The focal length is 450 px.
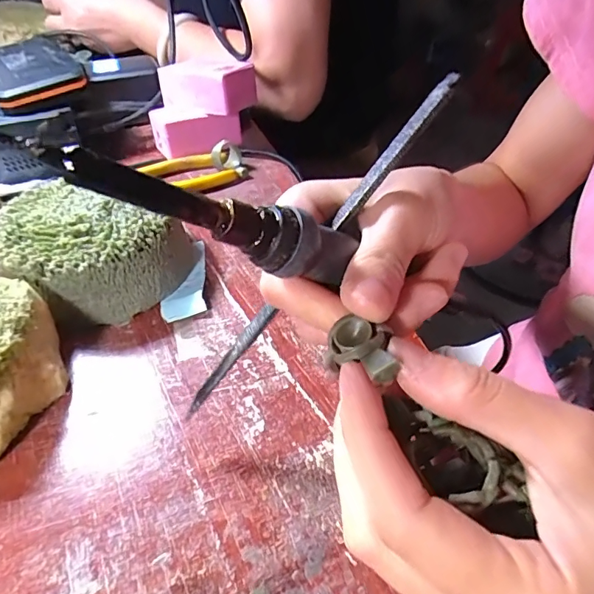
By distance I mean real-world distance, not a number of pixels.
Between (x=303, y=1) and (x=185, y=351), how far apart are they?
0.359 metres

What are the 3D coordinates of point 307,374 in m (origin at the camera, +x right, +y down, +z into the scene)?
(0.005, 0.039, 0.232)

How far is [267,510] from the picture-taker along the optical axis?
0.183 metres

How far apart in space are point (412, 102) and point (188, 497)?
2436mm

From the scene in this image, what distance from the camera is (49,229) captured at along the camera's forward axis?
0.251m

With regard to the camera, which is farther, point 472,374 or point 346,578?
point 346,578

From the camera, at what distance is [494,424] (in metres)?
0.121

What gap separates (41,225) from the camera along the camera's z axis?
0.829ft

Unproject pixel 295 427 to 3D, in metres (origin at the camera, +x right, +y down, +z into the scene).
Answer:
(-0.001, 0.060, 0.210)

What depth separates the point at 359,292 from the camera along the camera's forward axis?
13.6 cm

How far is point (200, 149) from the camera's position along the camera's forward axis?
1.297 ft

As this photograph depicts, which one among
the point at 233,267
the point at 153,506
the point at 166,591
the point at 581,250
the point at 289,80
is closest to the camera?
the point at 166,591

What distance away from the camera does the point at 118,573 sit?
167mm

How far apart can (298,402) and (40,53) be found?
380mm

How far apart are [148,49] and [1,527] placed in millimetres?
560

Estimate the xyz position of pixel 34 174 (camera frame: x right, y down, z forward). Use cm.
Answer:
(-21.5, -10.0, 37.1)

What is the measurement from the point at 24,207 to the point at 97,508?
0.180 meters

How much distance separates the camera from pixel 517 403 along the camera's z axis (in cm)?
12.1

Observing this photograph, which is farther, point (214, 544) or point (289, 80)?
point (289, 80)

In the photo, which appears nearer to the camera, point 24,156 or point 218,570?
point 218,570

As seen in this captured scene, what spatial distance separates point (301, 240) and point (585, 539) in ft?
0.341

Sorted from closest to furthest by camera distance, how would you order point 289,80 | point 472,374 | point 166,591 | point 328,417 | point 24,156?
point 472,374
point 166,591
point 328,417
point 24,156
point 289,80

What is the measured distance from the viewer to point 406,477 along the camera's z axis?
111mm
